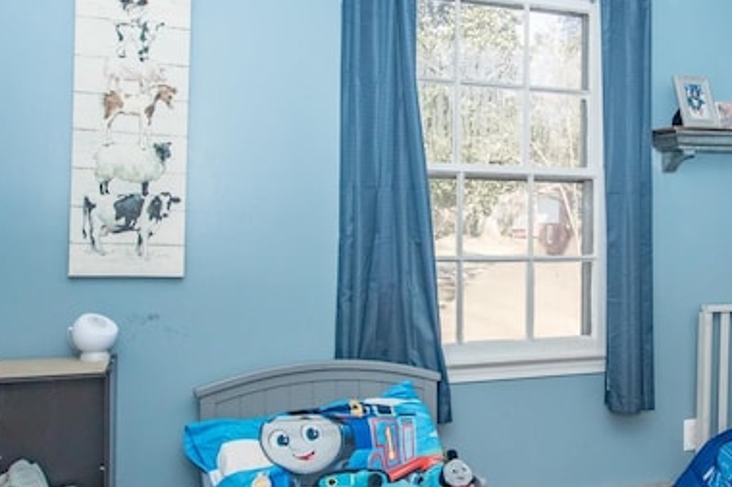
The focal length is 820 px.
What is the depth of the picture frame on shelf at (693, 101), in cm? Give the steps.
Edge pixels: (696, 76), (696, 127)
Physical size ~ 20.5 cm
Size in the image = 127 - 76 = 51 px
Distance from the camera = focal length * physical size / size in the image = 820 * 20.5 / 51 = 329.6 cm
